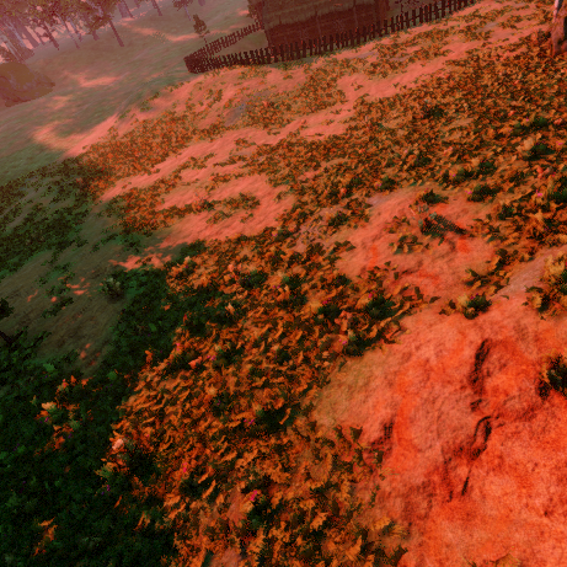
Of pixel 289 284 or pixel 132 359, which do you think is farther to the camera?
pixel 132 359

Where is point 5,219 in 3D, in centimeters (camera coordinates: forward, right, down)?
(2587, -1809, -430)

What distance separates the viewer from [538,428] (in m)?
5.14

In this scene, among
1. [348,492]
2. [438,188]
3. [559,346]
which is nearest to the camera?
[559,346]

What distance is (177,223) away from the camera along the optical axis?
18.2 m

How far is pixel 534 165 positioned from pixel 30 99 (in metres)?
68.0

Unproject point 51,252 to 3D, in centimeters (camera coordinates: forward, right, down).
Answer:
(2039, -1186, -168)

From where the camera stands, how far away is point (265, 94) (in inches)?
1127

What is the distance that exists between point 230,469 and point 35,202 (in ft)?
86.8

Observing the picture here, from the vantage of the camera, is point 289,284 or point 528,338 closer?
point 528,338

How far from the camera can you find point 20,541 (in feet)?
25.4

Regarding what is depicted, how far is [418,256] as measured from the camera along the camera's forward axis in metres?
9.26

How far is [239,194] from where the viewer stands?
1806 centimetres

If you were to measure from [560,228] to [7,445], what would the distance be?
523 inches

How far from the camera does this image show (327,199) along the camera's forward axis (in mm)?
14208

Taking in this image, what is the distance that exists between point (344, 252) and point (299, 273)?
1373 mm

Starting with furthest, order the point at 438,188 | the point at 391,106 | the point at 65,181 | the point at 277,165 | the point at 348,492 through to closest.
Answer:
the point at 65,181, the point at 391,106, the point at 277,165, the point at 438,188, the point at 348,492

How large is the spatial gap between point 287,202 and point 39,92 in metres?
59.9

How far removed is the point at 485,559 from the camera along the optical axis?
4612mm

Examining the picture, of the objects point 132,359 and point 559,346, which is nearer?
point 559,346

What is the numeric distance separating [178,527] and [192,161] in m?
21.2

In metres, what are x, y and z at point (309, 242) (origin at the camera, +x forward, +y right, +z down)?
(12.14, 0.82, -1.31)

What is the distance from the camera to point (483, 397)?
5.70 metres
